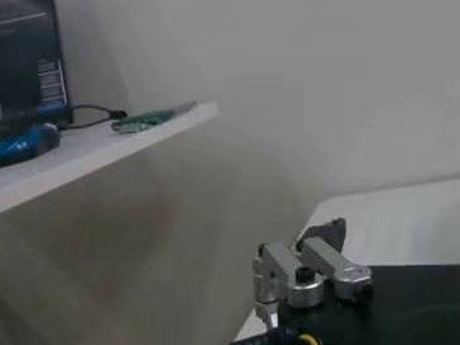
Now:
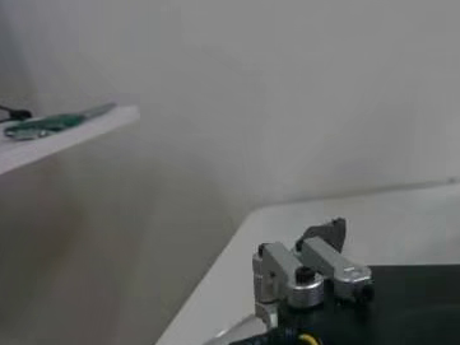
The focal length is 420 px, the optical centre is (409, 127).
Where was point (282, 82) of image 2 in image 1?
[349, 73]
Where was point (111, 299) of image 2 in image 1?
[200, 282]
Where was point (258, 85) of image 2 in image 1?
[326, 78]
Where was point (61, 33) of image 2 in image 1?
[152, 39]
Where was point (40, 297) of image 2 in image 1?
[142, 278]
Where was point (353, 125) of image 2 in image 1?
[418, 113]
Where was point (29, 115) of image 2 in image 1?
[125, 114]
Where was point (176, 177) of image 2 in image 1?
[254, 168]
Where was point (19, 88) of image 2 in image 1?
[120, 90]
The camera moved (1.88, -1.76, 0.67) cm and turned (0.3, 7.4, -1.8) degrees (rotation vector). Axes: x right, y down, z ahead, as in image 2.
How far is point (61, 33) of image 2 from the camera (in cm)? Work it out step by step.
In image 1: (152, 39)
Lens distortion: too large to triangulate
Depth ≈ 65.8 cm
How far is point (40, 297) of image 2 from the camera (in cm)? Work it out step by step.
In image 1: (142, 278)
Lens distortion: too large to triangulate
Depth ≈ 77.1 cm
